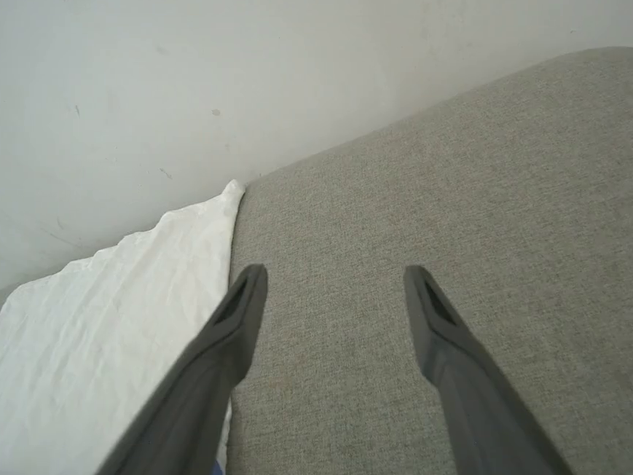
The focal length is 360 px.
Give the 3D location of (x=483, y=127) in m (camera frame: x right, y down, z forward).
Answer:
(0.141, -0.093, 0.294)

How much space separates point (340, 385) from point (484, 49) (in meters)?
0.415

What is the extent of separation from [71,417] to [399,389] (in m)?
0.244

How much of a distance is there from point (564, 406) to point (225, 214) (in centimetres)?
30.2

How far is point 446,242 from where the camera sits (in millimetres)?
229

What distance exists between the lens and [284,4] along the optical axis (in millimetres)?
379

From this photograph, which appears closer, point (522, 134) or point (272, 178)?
point (522, 134)

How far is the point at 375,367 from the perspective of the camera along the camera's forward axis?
19.7 cm

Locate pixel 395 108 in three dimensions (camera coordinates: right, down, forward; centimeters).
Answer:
(10.4, -17.0, 46.3)

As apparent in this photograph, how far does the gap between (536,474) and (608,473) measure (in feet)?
0.409

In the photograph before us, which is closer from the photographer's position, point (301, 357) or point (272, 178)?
point (301, 357)

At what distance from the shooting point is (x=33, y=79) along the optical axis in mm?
433

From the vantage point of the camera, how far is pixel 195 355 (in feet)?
0.254

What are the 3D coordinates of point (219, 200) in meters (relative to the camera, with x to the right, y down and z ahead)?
(-0.107, -0.041, 0.402)

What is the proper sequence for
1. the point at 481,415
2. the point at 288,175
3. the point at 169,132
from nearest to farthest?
the point at 481,415, the point at 288,175, the point at 169,132

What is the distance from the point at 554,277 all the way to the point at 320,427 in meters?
0.149

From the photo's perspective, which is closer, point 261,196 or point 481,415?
point 481,415

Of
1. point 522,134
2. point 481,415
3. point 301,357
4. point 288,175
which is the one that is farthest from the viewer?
point 288,175

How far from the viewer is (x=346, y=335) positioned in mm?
216

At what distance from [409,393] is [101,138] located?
1.653 ft

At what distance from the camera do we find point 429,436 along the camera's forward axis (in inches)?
6.57

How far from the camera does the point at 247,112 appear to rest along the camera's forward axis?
467 mm

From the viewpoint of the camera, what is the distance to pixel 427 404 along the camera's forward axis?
175 mm
